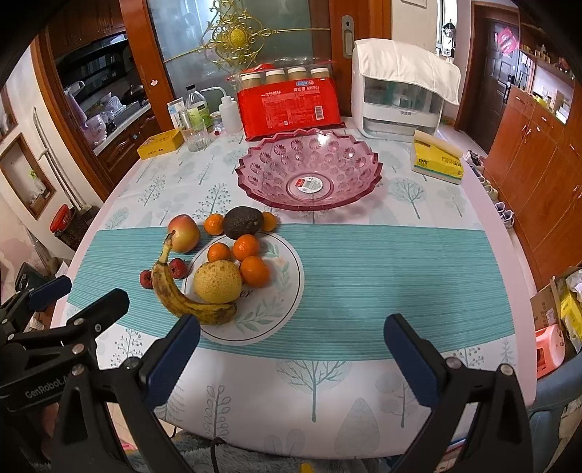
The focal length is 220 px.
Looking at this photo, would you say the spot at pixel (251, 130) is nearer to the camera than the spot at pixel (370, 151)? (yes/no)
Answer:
no
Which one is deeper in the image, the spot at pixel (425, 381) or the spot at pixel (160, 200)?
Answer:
spot at pixel (160, 200)
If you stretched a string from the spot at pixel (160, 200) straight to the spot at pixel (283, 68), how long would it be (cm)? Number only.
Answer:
49.7
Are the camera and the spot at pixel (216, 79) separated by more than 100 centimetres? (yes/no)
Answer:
no
